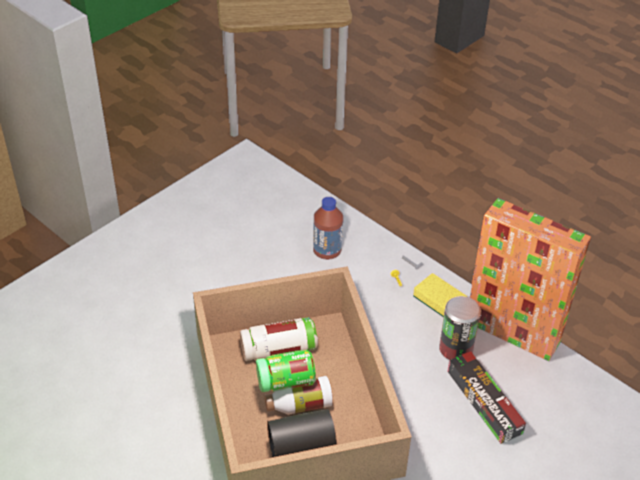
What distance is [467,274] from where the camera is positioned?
10.242 feet

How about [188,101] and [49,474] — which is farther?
[188,101]

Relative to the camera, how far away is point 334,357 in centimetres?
191.6

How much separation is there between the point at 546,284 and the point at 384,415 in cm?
37.4

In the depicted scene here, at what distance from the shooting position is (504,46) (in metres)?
4.023

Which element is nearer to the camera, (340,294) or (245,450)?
(245,450)

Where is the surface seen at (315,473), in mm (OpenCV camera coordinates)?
(-7, 386, 1658)

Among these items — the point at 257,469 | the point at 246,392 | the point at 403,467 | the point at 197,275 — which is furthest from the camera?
the point at 197,275

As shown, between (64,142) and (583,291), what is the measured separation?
160.4 centimetres

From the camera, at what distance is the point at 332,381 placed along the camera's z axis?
6.153 ft

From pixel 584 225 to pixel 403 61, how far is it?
3.494ft

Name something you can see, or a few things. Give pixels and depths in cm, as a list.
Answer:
- bottle (327, 230): 204.5 cm

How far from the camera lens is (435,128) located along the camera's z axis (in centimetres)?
363.9

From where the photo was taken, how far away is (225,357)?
191.1cm

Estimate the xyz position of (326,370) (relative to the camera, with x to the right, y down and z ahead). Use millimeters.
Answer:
(12, 246, 1894)

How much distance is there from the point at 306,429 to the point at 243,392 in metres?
0.201

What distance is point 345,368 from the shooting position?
189.8cm

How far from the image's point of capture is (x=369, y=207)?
3332 mm
